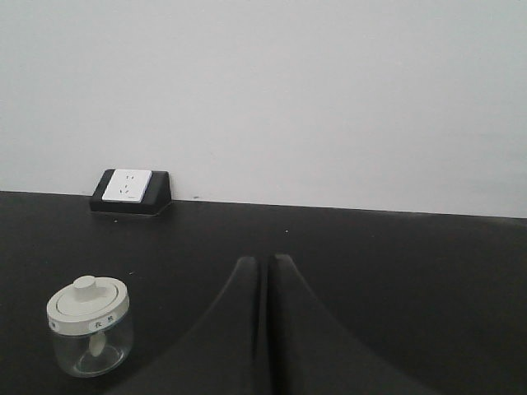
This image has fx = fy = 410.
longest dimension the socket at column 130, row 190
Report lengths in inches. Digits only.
6.3
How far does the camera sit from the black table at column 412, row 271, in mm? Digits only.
641
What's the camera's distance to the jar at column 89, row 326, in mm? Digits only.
411
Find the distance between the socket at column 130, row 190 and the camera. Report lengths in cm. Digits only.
87.9
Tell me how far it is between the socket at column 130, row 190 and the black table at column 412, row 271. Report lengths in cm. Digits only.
58.2
